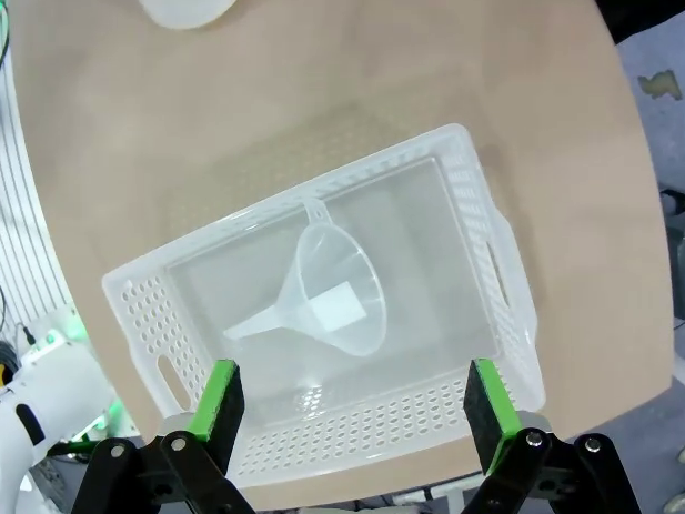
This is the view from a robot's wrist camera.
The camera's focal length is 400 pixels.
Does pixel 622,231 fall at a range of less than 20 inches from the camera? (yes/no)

Yes

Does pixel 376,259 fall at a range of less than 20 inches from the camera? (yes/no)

Yes

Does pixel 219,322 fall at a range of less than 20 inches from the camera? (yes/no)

Yes

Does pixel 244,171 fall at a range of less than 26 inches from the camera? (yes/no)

Yes

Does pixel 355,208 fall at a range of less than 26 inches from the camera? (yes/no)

Yes

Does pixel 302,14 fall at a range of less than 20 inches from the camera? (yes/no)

Yes

